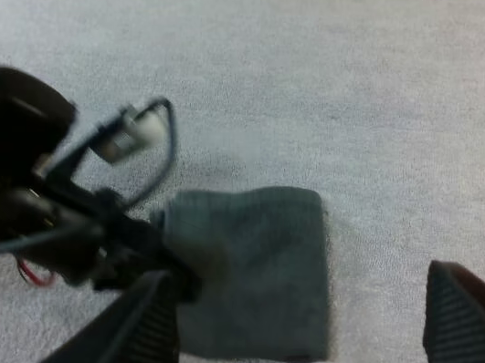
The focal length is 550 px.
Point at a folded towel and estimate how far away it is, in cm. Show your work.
Pixel: (252, 258)
Edges: (237, 192), (246, 358)
Apparent size = √((246 - 237)² + (358 - 192)²) = 166 px
True size ≈ 14.9 cm
Distance = focal length × true size / apparent size = 550 × 14.9 / 166 = 49.4 cm
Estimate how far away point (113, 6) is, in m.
0.674
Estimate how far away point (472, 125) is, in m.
0.523
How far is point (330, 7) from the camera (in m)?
0.626
